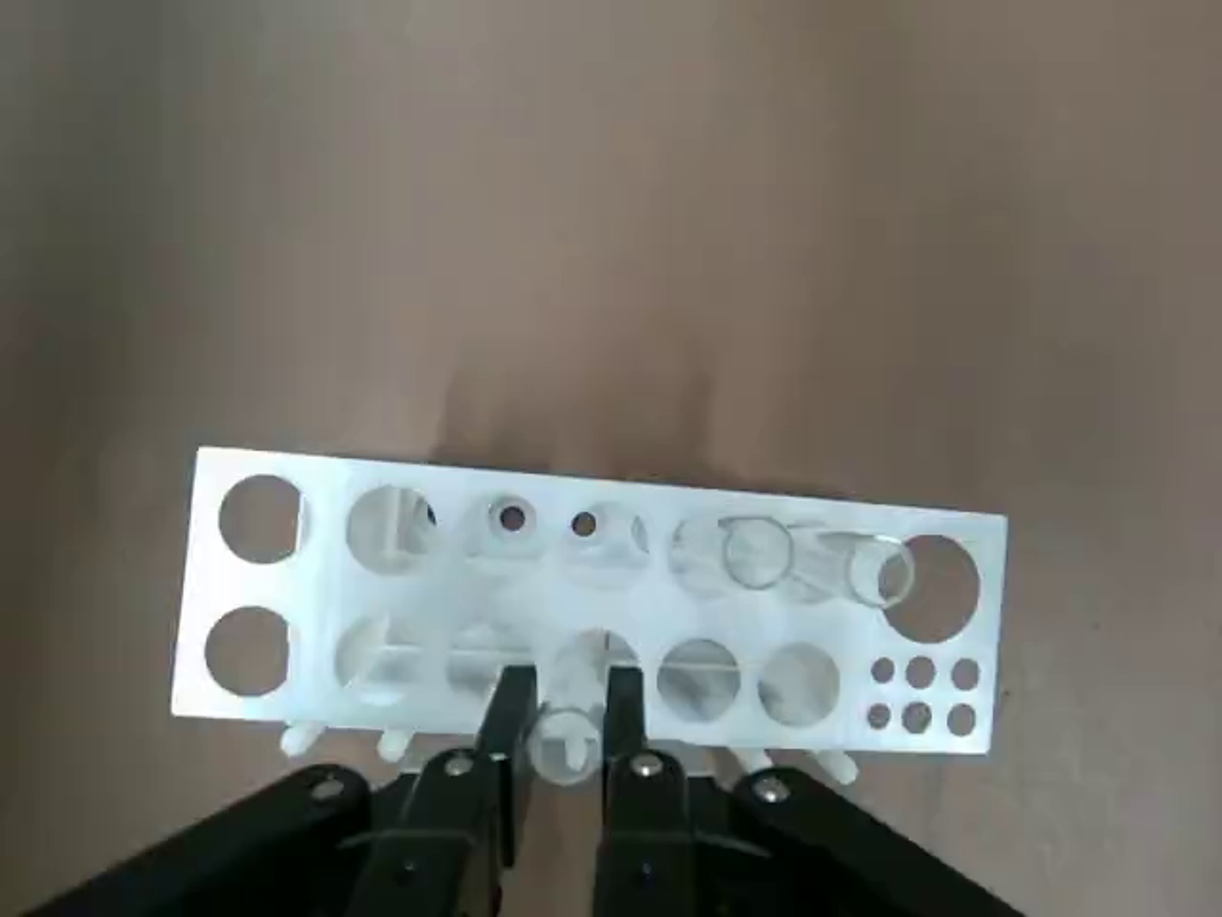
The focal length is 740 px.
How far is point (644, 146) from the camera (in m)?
0.295
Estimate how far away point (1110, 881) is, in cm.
30.5
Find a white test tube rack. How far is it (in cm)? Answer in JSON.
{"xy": [659, 660], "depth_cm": 19.5}
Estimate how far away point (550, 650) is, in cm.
19.2
